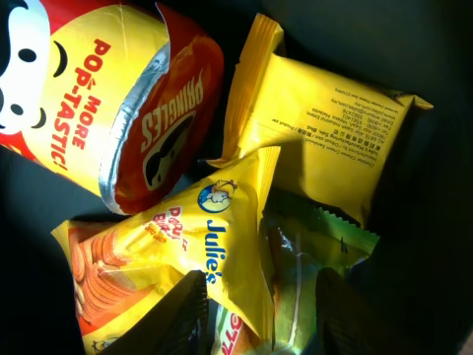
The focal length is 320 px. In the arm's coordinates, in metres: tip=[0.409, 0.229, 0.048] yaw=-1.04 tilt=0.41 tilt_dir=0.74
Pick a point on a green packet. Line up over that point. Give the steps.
Green packet: at (316, 242)
Spot straight below the gripper: (261, 274)
Offset right in the image: about 0.021 m
Offset up in the image: about 0.006 m
Image right, in the arm's axes = (cos(yaw), sin(yaw)) = (cos(-1.04), sin(-1.04)) = (0.506, -0.862)
Image up, in the arm's axes = (-sin(yaw), cos(yaw)) = (0.862, 0.506)
Move = offset right * image right + offset up * image up = 0.021 * (0.506, -0.862) + 0.006 * (0.862, 0.506) = (0.016, -0.015) m
Goal = tip + move = (0.409, 0.229) + (0.016, -0.015) = (0.425, 0.214) m
Distance to move = sqrt(0.016^2 + (-0.015)^2) = 0.022 m
Already lined up (within 0.02 m)? 0.022 >= 0.02, so no
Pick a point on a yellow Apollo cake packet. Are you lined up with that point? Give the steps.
Yellow Apollo cake packet: at (302, 108)
Spot straight below the gripper: (261, 274)
Offset right in the image: about 0.014 m
Offset up in the image: about 0.059 m
Image right, in the arm's axes = (cos(yaw), sin(yaw)) = (cos(-1.04), sin(-1.04)) = (0.506, -0.862)
Image up, in the arm's axes = (-sin(yaw), cos(yaw)) = (0.862, 0.506)
Move = offset right * image right + offset up * image up = 0.014 * (0.506, -0.862) + 0.059 * (0.862, 0.506) = (0.058, 0.018) m
Goal = tip + move = (0.409, 0.229) + (0.058, 0.018) = (0.467, 0.247) m
Distance to move = sqrt(0.058^2 + 0.018^2) = 0.061 m
Lined up (within 0.02 m)? 0.061 >= 0.02, so no
